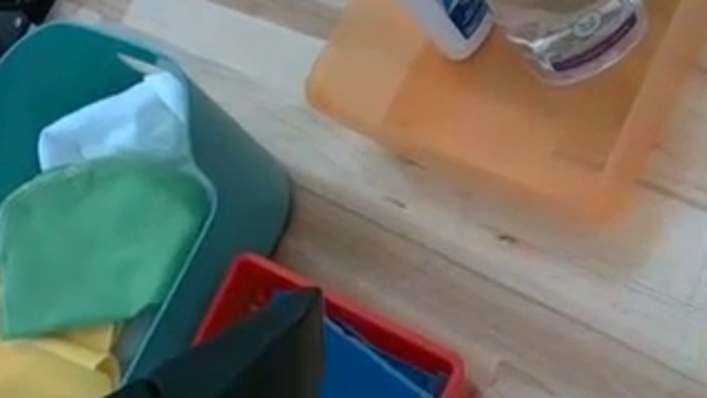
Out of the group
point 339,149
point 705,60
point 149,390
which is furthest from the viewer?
point 339,149

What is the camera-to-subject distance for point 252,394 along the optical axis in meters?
0.081

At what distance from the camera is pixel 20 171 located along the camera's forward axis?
0.498 meters

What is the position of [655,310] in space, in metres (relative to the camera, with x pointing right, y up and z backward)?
(0.149, -0.055, -0.337)

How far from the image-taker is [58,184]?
45.5cm

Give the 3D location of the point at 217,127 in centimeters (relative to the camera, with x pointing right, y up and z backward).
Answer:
(-7.1, 3.9, -40.1)

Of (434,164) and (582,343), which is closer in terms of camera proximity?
(582,343)

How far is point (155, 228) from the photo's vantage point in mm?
435

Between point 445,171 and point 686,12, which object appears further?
point 445,171

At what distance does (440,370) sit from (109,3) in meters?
0.485

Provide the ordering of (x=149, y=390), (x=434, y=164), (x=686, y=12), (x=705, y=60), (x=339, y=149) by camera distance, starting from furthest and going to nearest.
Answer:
(x=339, y=149)
(x=434, y=164)
(x=705, y=60)
(x=686, y=12)
(x=149, y=390)

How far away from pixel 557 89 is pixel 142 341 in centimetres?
26.7

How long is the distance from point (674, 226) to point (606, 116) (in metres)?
0.075

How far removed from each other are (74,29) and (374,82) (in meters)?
0.184

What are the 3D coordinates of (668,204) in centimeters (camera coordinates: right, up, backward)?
(16.2, -0.3, -35.1)

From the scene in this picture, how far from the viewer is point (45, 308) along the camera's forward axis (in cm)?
43.9

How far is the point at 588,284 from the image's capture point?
1.177 feet

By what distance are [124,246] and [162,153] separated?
60mm

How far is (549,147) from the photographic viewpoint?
396 millimetres

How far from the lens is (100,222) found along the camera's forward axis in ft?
1.477

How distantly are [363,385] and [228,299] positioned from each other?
10.1cm

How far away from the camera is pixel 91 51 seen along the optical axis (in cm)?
47.3

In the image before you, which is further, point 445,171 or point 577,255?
point 445,171
